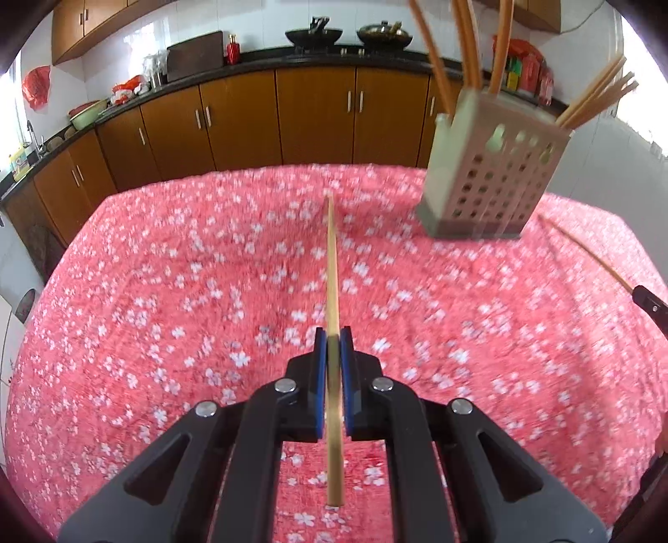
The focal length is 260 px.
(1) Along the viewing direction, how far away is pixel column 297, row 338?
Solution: Approximately 15.9 cm
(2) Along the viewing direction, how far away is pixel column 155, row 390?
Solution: Approximately 12.5 cm
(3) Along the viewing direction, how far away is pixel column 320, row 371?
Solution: Approximately 8.7 cm
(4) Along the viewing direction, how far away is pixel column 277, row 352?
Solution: Approximately 15.2 cm
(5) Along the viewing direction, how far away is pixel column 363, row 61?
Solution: Approximately 86.0 cm
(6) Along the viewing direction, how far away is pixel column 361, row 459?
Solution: Approximately 10.9 cm
